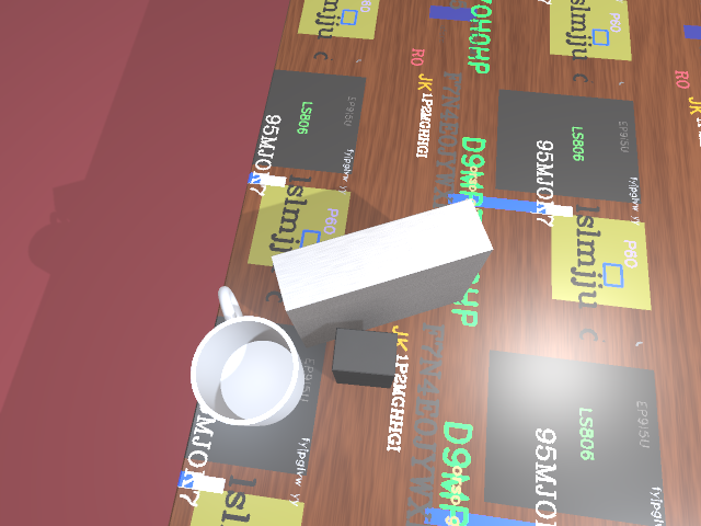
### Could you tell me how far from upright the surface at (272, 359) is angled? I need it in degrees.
90

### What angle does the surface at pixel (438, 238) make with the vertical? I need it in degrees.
90

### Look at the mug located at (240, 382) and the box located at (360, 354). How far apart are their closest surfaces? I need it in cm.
3

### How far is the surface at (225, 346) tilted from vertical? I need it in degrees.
3

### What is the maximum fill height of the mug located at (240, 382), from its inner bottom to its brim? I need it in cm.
6

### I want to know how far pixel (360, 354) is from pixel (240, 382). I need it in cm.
13

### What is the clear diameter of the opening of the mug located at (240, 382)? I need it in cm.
8

